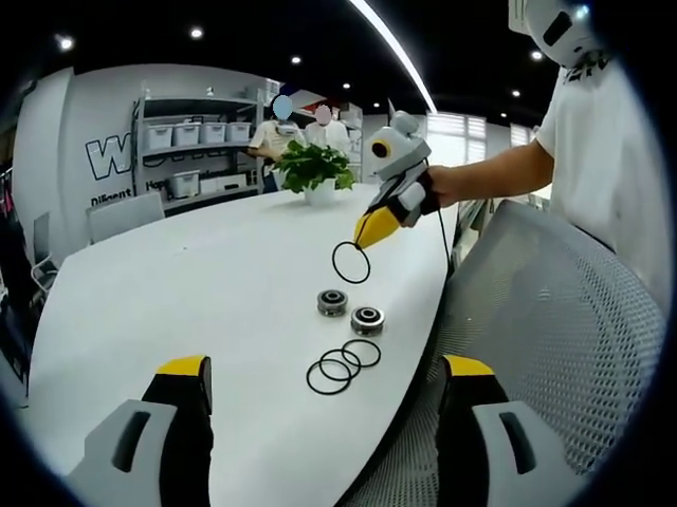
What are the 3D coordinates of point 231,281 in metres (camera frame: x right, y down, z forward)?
(-0.181, 0.044, 0.369)

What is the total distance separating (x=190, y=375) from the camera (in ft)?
0.240

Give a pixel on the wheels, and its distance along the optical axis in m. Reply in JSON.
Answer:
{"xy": [331, 302], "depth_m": 0.293}

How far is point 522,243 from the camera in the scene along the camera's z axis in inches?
8.48

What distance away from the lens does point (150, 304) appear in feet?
0.923

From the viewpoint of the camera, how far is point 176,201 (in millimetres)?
1787

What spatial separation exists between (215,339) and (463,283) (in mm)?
378

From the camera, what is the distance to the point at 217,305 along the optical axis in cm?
30.3

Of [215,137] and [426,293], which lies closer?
[426,293]

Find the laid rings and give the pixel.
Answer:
(344, 365)

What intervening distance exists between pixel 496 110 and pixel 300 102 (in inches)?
173.58

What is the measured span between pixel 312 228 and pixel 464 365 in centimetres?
61.0

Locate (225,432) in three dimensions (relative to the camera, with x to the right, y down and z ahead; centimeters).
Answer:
(-9.2, 15.1, 13.0)

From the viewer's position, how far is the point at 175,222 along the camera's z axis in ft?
2.645

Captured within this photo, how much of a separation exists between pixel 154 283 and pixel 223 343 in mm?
256

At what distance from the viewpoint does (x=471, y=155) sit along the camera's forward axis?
4308 mm

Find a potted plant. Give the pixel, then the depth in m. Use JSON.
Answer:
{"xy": [312, 168], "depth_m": 0.904}

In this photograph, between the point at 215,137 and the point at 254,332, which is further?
the point at 215,137

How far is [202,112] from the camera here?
1977mm

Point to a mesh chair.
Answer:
(551, 306)

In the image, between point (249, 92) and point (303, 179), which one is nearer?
point (303, 179)
